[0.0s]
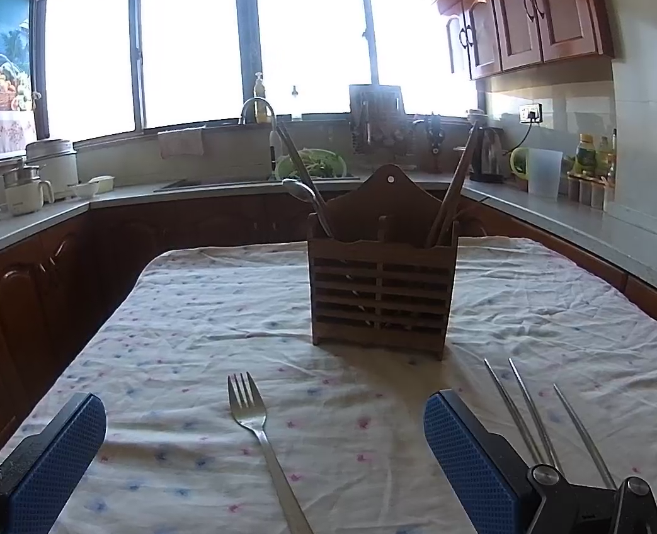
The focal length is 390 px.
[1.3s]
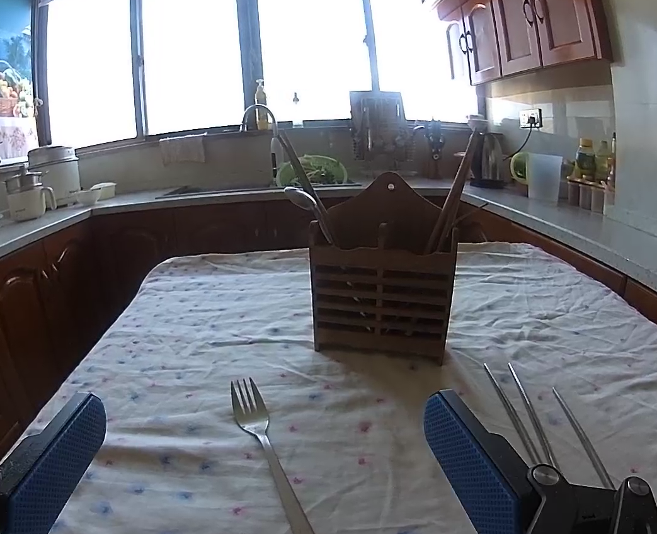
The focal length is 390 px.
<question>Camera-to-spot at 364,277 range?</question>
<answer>It's roughly 15.0 inches from the lens.</answer>
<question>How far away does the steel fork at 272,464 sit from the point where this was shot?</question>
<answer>I'd say 9.9 inches.</answer>
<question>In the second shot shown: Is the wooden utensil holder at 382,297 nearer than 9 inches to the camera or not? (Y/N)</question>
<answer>N</answer>
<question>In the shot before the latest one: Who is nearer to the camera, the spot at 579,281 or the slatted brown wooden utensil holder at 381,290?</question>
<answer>Closer: the slatted brown wooden utensil holder at 381,290</answer>
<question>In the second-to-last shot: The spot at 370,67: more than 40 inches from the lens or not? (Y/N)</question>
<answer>Y</answer>
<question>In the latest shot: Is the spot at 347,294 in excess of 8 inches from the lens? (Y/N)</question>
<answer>Y</answer>
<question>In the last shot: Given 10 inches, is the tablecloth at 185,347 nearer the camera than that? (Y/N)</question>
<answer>N</answer>
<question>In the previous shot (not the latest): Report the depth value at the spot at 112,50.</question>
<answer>69.0 inches from the camera.</answer>
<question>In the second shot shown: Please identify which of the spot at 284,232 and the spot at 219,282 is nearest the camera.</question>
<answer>The spot at 219,282 is closest.</answer>
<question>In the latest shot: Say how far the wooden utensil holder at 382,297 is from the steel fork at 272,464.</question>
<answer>~7.6 inches</answer>
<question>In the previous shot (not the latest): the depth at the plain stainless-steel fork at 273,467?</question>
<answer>9.5 inches, roughly.</answer>
